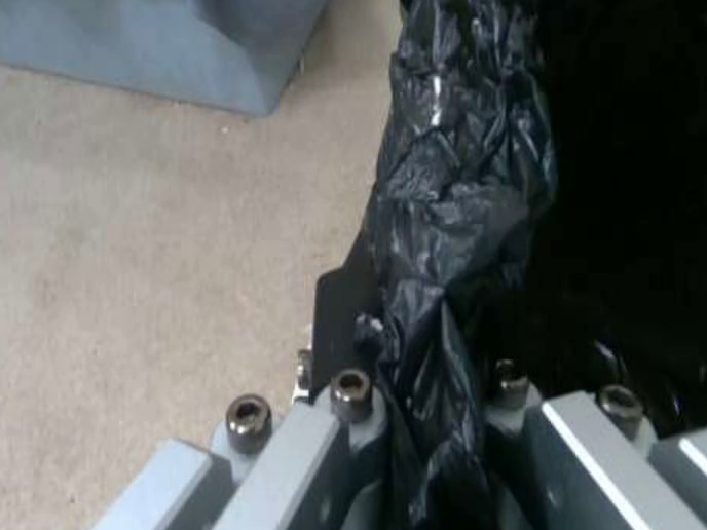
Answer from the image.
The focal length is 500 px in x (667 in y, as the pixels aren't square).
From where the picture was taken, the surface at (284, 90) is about 67.3 cm away.
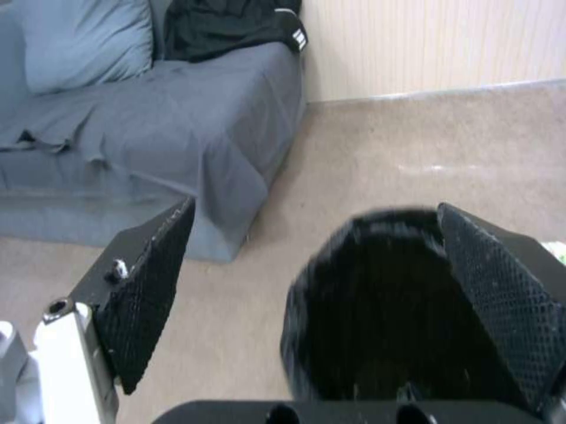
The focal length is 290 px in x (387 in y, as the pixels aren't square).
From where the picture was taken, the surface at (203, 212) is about 62.2 cm away.
